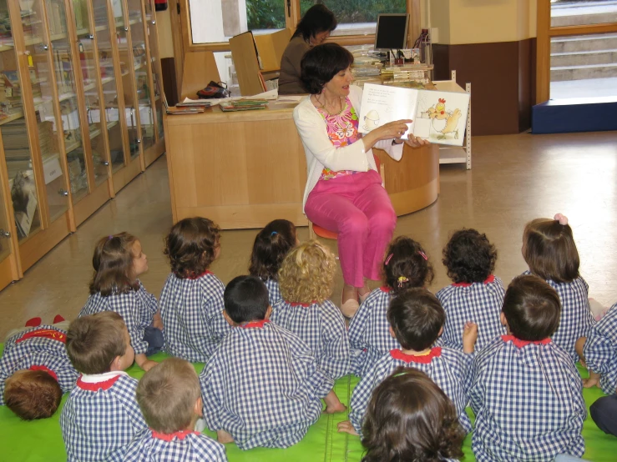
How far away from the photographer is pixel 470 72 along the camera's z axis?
7.32 metres

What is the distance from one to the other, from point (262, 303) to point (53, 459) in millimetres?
906

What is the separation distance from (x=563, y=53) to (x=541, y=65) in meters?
0.30

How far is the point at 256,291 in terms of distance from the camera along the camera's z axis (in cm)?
235

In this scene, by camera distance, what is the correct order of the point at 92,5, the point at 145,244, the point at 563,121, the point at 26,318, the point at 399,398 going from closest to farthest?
the point at 399,398 < the point at 26,318 < the point at 145,244 < the point at 92,5 < the point at 563,121

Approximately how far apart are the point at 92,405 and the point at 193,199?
2.85 meters

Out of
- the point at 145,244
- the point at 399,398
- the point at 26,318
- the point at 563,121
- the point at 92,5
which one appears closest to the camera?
the point at 399,398

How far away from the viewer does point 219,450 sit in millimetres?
1919

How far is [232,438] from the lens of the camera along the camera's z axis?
2.51 metres

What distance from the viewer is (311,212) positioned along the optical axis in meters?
3.61

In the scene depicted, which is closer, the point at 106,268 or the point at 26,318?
the point at 106,268

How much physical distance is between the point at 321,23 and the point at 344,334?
3.05 m

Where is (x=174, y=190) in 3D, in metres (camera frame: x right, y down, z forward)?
(-0.87, -0.26, 4.86)

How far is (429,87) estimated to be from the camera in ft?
16.3

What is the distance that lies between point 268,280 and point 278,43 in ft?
14.5

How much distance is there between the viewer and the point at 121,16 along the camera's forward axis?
6359 millimetres

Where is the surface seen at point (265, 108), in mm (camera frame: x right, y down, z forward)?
(-279, -786, 4801)

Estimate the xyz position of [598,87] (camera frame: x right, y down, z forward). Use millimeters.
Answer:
(3054, -1518, 7871)

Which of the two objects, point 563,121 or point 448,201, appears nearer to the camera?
point 448,201

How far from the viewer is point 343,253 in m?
3.46

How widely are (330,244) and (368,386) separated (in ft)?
7.78

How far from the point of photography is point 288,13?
7.87 m

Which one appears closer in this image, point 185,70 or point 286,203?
point 286,203
